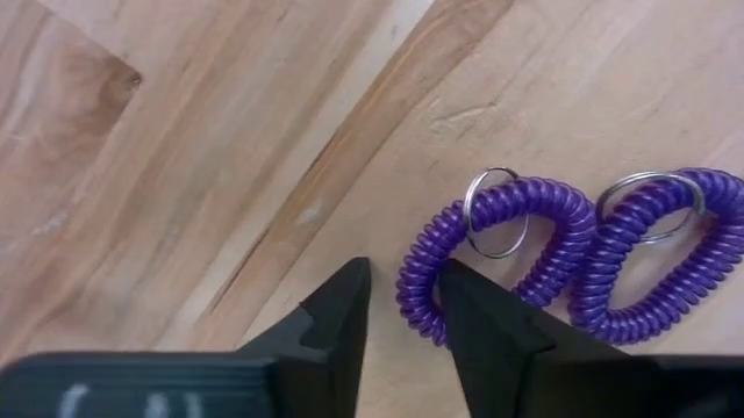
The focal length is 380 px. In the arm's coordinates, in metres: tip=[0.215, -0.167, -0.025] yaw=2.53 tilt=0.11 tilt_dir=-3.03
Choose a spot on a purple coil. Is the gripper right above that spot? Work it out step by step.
Purple coil: pixel (530, 196)
Going straight down, the gripper lands at: (410, 278)
Gap right in the picture ~ 0.021 m
Gap up in the picture ~ 0.029 m
Picture right, in the arm's axes = (cos(yaw), sin(yaw)) = (cos(2.53), sin(2.53)) = (-0.819, 0.574)
Picture up, in the arm's axes = (-sin(yaw), cos(yaw)) = (-0.574, -0.819)
Move = gap right * picture right + gap up * picture up = 0.021 * (-0.819, 0.574) + 0.029 * (-0.574, -0.819) = (-0.034, -0.012) m
Target = tip + move = (0.215, -0.167) + (-0.034, -0.012) = (0.181, -0.179) m
Distance to move = sqrt((-0.034)**2 + (-0.012)**2) = 0.036 m
Lined up (within 0.02 m)? 0.036 >= 0.02, so no
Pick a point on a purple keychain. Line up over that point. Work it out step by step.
Purple keychain: pixel (582, 257)
Going straight down, the gripper lands at: (410, 278)
Gap right in the picture ~ 0.035 m
Gap up in the picture ~ 0.015 m
Picture right, in the arm's axes = (cos(yaw), sin(yaw)) = (cos(2.53), sin(2.53)) = (-0.819, 0.574)
Picture up, in the arm's axes = (-sin(yaw), cos(yaw)) = (-0.574, -0.819)
Move = gap right * picture right + gap up * picture up = 0.035 * (-0.819, 0.574) + 0.015 * (-0.574, -0.819) = (-0.037, 0.008) m
Target = tip + move = (0.215, -0.167) + (-0.037, 0.008) = (0.178, -0.159) m
Distance to move = sqrt((-0.037)**2 + 0.008**2) = 0.038 m
Lined up to begin with (within 0.02 m)? 0.038 >= 0.02, so no
